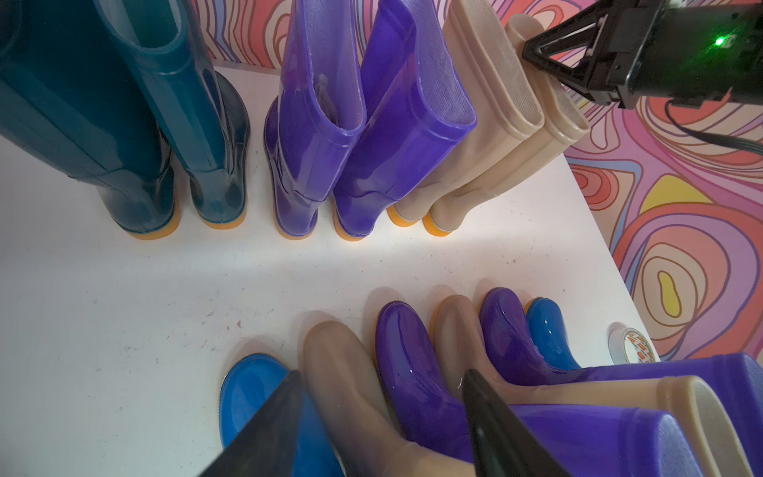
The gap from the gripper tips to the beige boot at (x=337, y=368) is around twenty-four centimetres.
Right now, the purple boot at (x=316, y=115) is fourteen centimetres from the gripper tips.
